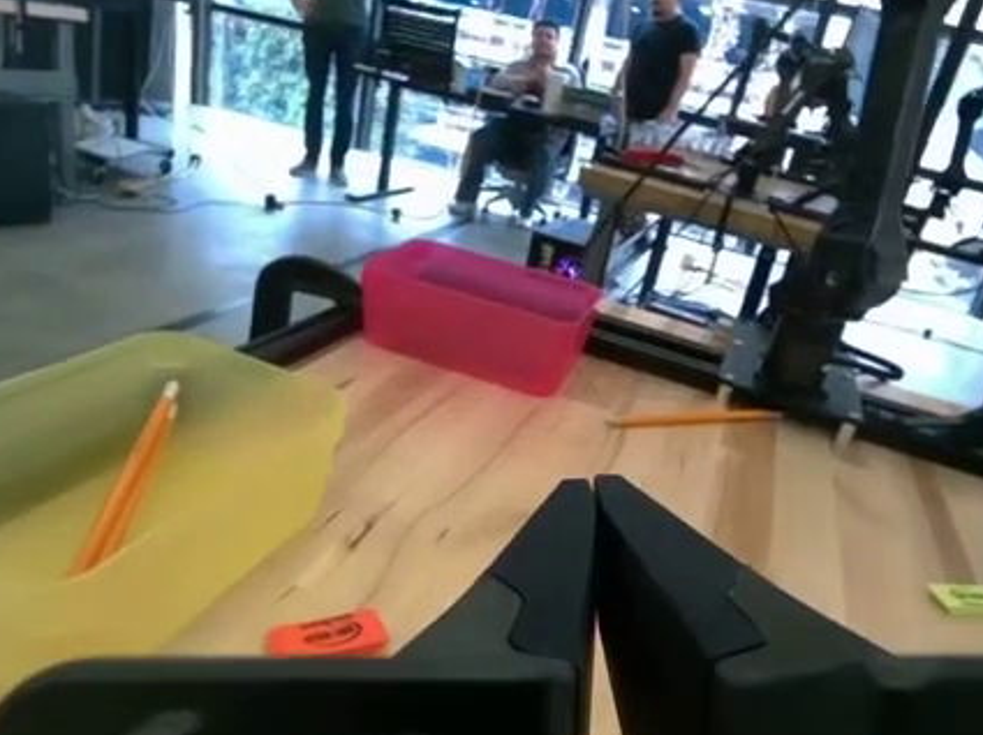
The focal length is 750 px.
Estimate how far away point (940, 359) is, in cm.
311.9
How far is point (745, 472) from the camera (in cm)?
55.1
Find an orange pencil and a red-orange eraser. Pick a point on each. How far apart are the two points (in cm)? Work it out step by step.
Orange pencil: pixel (112, 509), depth ≈ 33.8 cm
Red-orange eraser: pixel (343, 636), depth ≈ 31.9 cm
Gap in the image plane ≈ 12.1 cm
Depth gap = 33.8 - 31.9 = 1.9 cm
Distance = √(gap in the image plane² + depth gap²) = √(12.1² + 1.9²) = 12.2 cm
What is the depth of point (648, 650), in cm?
7.6
